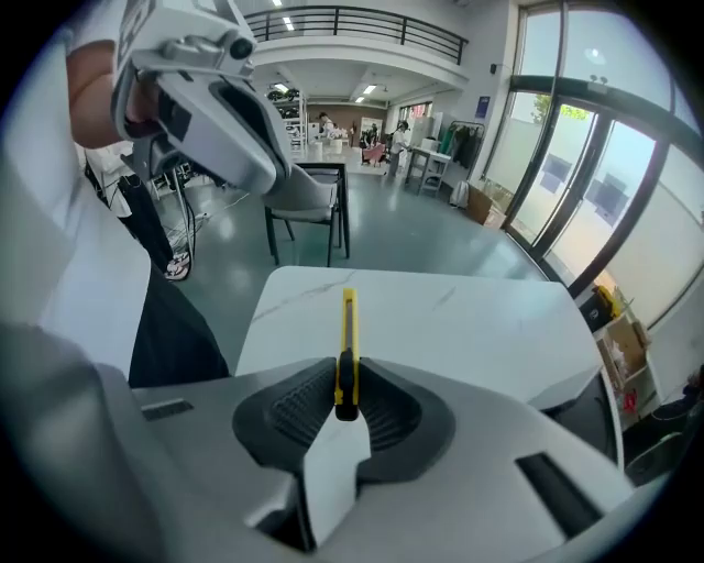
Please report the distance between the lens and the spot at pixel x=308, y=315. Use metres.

0.184

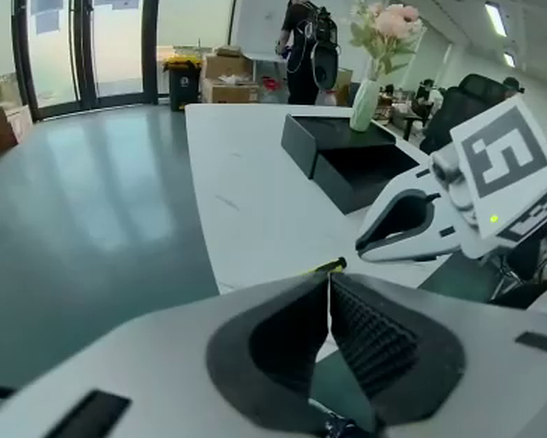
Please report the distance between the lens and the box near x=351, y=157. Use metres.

0.416

